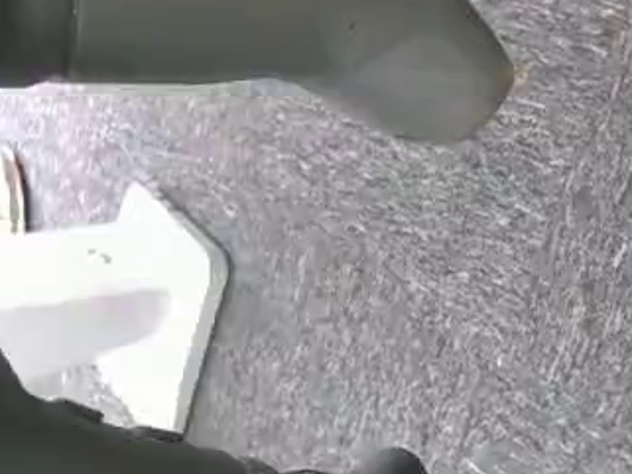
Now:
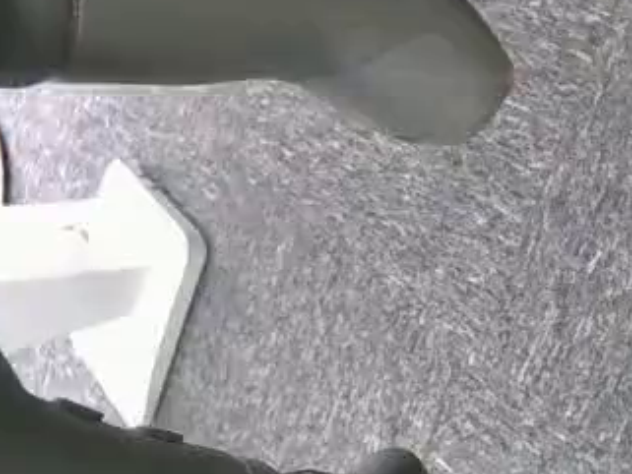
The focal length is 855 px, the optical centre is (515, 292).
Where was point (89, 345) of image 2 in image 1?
[114, 368]
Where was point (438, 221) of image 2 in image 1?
[459, 224]
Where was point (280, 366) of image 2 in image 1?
[306, 380]
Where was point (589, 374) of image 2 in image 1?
[620, 369]
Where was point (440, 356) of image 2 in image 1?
[467, 360]
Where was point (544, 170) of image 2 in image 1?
[564, 166]
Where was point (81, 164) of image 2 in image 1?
[101, 190]
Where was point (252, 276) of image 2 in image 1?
[275, 290]
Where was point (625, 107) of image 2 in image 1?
out of view
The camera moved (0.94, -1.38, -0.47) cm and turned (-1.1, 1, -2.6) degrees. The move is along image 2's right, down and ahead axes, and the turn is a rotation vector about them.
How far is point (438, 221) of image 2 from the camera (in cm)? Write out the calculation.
Match in image 1: (459, 224)
Lens distortion: small
Without the rotation = (459, 224) rotated by (1.1, -1, 2.6) degrees = (447, 205)
Shift in y = 205 - 221 = -16 px
Pixels from centre = 205 - 292 = -87 px
Depth = (focal length * move down - pixels from centre * move ahead) / shift = (855 * (-1.38) - (-87) * (-0.47)) / (-16) = (-1179.9 - 40.89) / (-16) = -1220.79 / (-16) = 76.3 cm
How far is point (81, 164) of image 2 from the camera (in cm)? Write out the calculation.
Match in image 1: (101, 190)
Lens distortion: small
Without the rotation = (101, 190) rotated by (1.1, -1, 2.6) degrees = (87, 153)
Shift in y = 153 - 164 = -11 px
Pixels from centre = 153 - 292 = -139 px
Depth = (focal length * move down - pixels from centre * move ahead) / shift = (855 * (-1.38) - (-139) * (-0.47)) / (-11) = (-1179.9 - 65.33) / (-11) = -1245.23 / (-11) = 113.2 cm
